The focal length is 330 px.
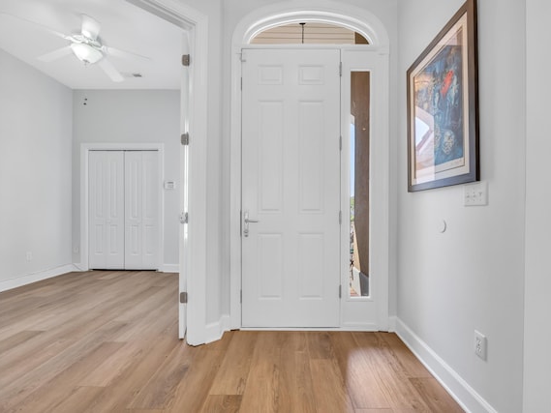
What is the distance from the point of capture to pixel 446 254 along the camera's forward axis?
6.21 ft

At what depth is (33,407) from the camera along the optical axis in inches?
68.1

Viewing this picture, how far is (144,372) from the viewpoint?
2068 mm

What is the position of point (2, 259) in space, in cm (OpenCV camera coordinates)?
(-344, 67, 428)

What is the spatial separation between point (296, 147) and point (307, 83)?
0.55 metres

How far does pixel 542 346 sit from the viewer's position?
3.99 feet

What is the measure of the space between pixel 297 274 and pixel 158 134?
394 centimetres

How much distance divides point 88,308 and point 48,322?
45 cm

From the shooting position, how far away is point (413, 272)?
94.8 inches

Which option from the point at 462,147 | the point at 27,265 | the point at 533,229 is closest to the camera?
the point at 533,229

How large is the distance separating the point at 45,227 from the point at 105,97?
90.3 inches

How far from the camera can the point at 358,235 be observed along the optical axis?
2.80 m

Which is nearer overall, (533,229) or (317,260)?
(533,229)

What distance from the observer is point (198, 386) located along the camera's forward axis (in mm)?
1900

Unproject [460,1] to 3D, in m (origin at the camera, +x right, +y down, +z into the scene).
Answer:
(1.02, -1.13, 1.77)

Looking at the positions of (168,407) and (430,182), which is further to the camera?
(430,182)

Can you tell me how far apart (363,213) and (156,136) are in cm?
410

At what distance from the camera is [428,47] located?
82.6 inches

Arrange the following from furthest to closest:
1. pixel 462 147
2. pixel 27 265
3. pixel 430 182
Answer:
pixel 27 265
pixel 430 182
pixel 462 147

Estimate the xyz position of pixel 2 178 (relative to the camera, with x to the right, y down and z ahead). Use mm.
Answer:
(-3446, -355, 4293)

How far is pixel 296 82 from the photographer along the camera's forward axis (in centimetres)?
280

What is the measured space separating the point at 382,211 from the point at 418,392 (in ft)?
4.51

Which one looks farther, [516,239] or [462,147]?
[462,147]
